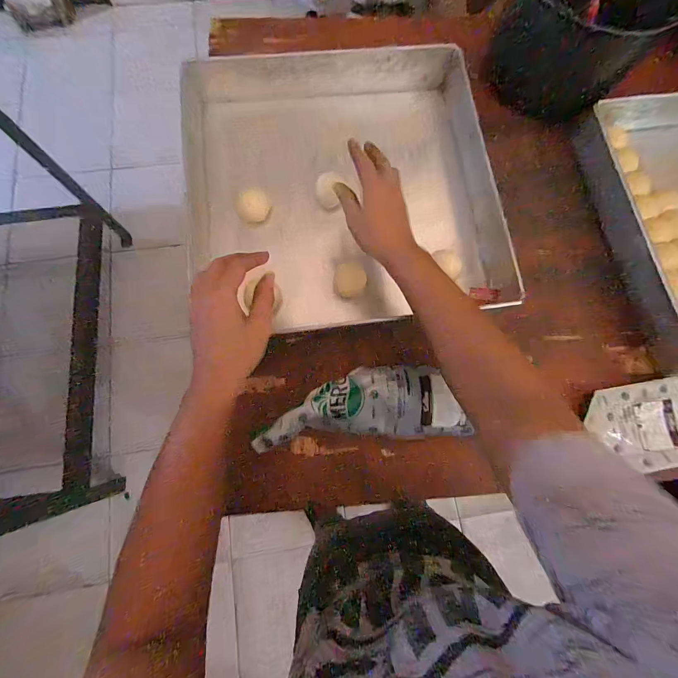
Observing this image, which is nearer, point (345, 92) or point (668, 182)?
point (345, 92)

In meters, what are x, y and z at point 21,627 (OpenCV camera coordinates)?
(-0.170, 0.154, 0.177)

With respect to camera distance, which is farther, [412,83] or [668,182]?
[668,182]

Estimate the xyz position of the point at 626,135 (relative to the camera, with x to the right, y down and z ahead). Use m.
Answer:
(0.453, -0.321, 0.521)

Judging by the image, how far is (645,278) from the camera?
448 mm

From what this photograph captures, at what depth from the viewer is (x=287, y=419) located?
384 mm

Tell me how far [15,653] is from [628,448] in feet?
1.993

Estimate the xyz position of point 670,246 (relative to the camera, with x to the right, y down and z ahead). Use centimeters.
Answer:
(49.2, -13.7, 49.0)

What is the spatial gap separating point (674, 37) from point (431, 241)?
2.169 feet

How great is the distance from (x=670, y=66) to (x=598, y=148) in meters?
0.441

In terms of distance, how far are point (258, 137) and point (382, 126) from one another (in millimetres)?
208

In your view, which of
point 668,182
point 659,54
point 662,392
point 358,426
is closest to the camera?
point 358,426

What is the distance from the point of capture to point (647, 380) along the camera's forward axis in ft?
1.522

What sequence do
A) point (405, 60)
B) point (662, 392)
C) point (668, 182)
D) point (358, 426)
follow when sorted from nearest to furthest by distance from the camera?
point (358, 426), point (662, 392), point (405, 60), point (668, 182)

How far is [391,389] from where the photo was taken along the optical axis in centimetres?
39.3

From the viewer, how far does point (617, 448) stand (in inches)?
17.11

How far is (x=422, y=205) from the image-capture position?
0.569 metres

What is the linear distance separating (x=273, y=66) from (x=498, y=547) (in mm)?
752

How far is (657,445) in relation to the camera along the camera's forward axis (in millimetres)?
442

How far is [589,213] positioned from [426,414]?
0.409 m

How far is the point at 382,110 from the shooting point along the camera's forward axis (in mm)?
547

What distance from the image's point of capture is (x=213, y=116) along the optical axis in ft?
1.632

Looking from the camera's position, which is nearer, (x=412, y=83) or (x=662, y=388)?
(x=662, y=388)
